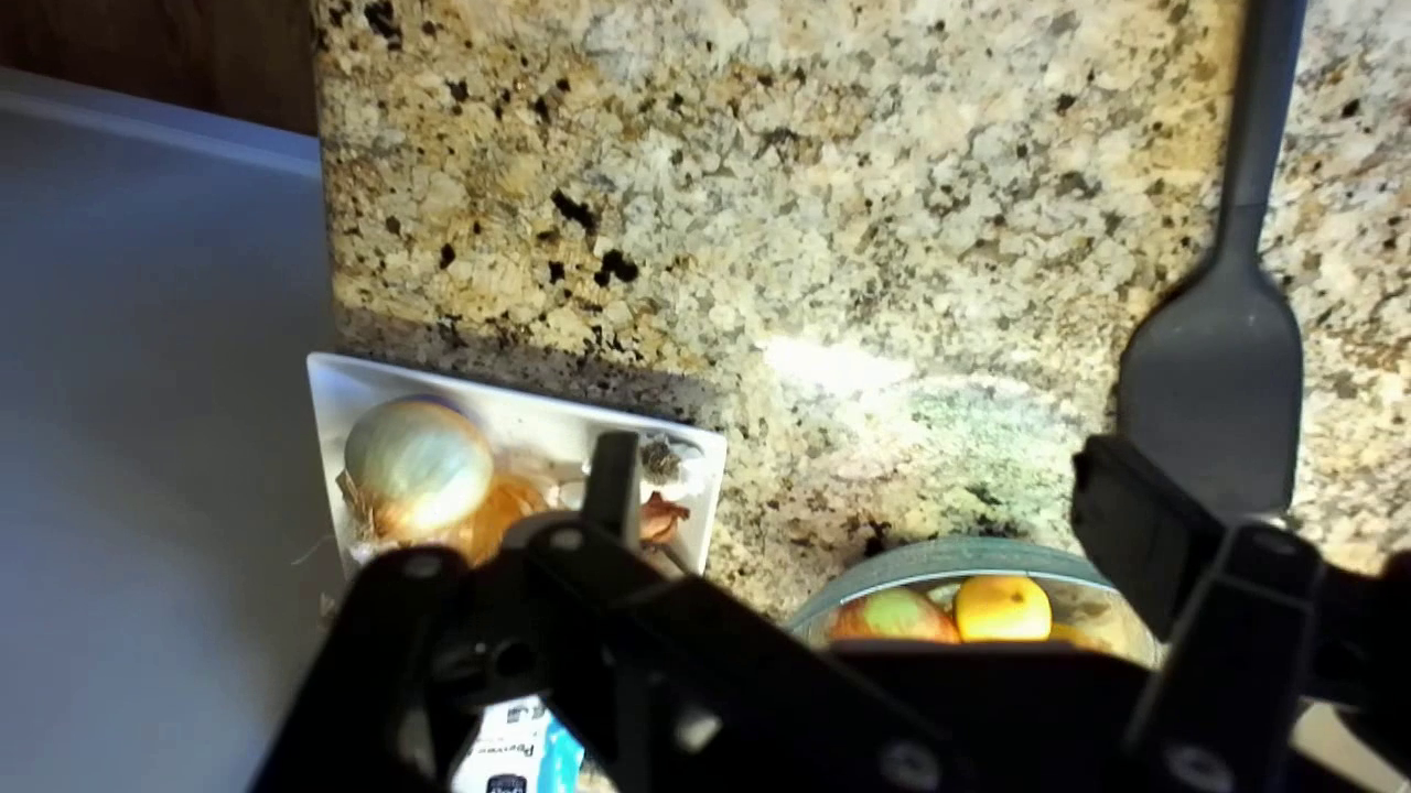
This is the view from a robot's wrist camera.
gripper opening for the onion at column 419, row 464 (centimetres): 8.6
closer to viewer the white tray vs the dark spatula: dark spatula
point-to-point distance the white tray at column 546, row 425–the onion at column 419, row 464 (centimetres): 8.2
